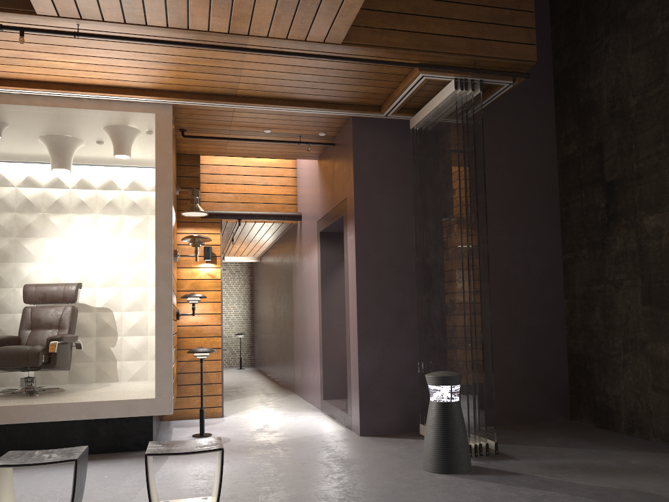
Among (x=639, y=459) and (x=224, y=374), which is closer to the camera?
(x=639, y=459)

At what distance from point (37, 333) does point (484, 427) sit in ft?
14.3

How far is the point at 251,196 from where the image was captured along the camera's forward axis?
27.4ft

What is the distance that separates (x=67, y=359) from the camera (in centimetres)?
554

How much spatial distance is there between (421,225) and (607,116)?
2047 millimetres

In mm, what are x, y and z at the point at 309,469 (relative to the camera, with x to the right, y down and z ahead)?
(-184, 1388, 4236)

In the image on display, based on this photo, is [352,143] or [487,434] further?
[352,143]

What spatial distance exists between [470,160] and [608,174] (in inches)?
64.4

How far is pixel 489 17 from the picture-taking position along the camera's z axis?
447 centimetres

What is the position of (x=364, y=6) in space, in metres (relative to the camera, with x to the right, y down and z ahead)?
(0.22, -1.99, 4.22)

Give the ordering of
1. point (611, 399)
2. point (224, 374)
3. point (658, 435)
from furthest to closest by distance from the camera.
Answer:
point (224, 374)
point (611, 399)
point (658, 435)

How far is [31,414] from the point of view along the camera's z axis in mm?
4632

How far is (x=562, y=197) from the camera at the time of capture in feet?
20.0

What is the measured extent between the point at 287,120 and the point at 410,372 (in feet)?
9.02

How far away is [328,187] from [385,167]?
1095 millimetres

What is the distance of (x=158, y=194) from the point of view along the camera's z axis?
5.00 m

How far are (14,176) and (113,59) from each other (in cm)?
272

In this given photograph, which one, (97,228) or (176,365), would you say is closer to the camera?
(176,365)

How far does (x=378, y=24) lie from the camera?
4242 millimetres

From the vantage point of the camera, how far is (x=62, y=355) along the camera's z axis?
543 cm

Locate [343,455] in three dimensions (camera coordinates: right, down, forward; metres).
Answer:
(0.07, 1.41, 4.64)

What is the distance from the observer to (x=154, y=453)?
3.11 m

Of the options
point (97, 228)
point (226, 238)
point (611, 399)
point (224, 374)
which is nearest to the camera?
point (611, 399)
